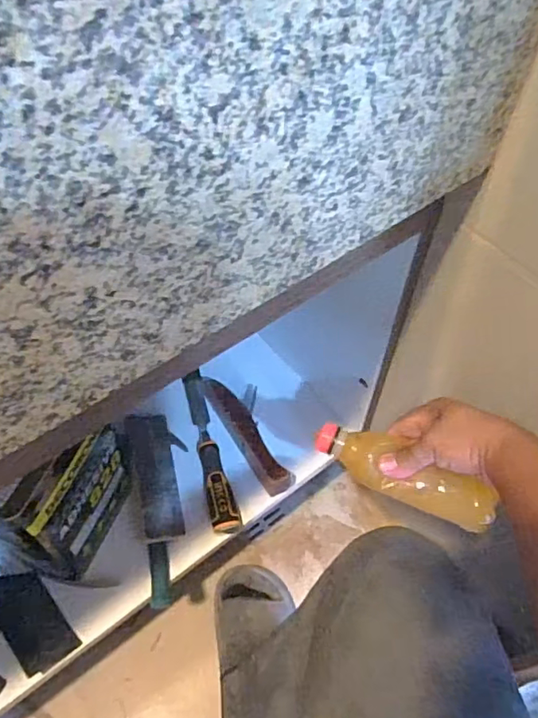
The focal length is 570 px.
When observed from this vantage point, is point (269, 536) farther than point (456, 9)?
Yes

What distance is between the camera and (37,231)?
22.2 centimetres

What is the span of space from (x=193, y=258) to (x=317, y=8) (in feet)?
0.409

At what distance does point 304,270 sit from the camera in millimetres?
371

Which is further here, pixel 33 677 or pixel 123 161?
pixel 33 677

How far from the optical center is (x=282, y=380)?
93.5 centimetres

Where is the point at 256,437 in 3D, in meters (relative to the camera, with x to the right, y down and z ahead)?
(-0.018, 0.113, 0.819)

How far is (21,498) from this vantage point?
1.791 ft

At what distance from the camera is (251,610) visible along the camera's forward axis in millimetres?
812

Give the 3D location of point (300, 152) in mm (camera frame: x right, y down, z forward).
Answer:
(16, -106, 292)

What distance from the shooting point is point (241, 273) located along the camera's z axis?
330 mm

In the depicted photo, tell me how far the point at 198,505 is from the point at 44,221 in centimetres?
61.6

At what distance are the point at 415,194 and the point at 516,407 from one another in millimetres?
258

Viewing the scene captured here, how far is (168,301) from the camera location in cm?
30.4

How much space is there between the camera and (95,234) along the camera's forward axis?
24.2cm

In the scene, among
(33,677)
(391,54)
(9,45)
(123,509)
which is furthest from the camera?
(123,509)

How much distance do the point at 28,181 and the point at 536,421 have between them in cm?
48.8

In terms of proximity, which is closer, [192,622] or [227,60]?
[227,60]

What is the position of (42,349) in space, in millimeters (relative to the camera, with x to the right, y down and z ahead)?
(-107, -5, 267)

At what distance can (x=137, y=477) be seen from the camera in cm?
76.3

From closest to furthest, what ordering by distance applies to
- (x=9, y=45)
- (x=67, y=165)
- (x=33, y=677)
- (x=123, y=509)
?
(x=9, y=45)
(x=67, y=165)
(x=33, y=677)
(x=123, y=509)

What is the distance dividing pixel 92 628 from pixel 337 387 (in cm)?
49.6

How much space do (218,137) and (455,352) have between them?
0.413 metres
